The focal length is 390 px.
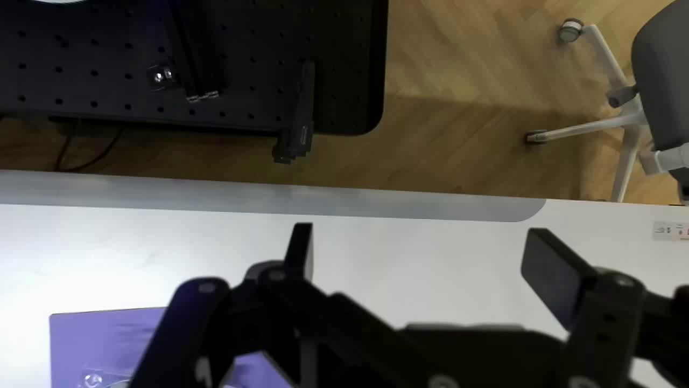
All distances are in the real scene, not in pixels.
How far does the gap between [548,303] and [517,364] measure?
6.5 centimetres

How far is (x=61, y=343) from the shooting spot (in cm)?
42.4

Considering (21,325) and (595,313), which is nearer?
(595,313)

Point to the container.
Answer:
(92,380)

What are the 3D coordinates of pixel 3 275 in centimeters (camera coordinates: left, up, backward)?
(35.4, -8.2, -40.8)

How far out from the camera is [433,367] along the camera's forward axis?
73 millimetres

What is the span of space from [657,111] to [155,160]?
137.6 cm

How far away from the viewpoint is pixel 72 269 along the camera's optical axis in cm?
42.3

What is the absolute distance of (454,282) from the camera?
0.545 metres

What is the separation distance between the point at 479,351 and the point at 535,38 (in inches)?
68.18

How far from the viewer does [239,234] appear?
0.467 m

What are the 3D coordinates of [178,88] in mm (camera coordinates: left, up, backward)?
(175, 111, -409)

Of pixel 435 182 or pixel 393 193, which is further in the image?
pixel 435 182

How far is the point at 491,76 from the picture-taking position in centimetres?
149.2

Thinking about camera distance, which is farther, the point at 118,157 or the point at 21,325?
the point at 118,157

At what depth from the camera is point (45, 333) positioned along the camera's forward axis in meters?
0.420

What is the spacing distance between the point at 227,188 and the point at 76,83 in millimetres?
178

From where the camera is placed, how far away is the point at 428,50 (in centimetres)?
141.7
